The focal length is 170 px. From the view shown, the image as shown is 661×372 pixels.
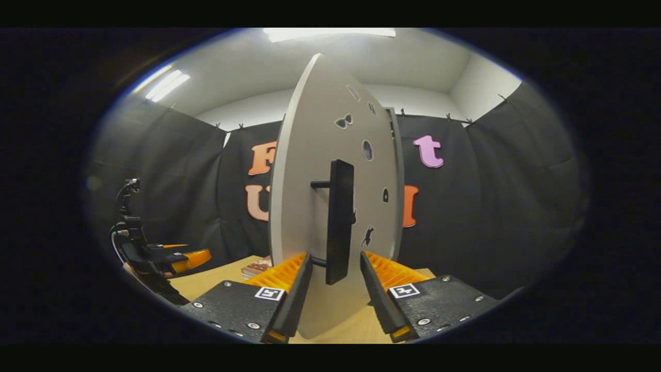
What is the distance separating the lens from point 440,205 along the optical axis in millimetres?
771

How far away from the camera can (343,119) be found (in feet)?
0.748

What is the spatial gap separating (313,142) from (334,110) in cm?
8.4

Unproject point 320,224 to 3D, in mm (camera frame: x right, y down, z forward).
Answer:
(-12, 41, 172)

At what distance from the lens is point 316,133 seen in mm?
177

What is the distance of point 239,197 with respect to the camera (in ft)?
3.260

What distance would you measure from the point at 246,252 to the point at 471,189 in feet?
4.972

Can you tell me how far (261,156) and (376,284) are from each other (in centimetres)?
109.1

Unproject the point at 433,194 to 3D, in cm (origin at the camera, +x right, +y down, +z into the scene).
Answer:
(55.9, 2.7, 78.9)

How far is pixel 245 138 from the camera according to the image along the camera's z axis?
1060 mm

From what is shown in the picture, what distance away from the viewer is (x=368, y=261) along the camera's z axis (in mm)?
128

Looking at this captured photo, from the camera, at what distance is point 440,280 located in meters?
0.068

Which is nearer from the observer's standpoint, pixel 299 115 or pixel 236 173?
pixel 299 115

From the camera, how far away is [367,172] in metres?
0.271

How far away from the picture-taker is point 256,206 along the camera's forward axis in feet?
3.173

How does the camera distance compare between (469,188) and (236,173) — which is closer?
(469,188)

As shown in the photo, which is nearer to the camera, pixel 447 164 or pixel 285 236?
pixel 285 236

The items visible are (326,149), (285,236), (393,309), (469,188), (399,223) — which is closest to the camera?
(393,309)

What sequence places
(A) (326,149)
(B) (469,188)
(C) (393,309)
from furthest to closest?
(B) (469,188)
(A) (326,149)
(C) (393,309)

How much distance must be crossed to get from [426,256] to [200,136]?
173.4cm

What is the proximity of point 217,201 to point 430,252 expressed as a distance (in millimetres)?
1460

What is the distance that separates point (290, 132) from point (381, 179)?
0.228m

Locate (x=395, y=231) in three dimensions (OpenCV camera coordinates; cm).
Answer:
(15.9, 11.6, 37.9)
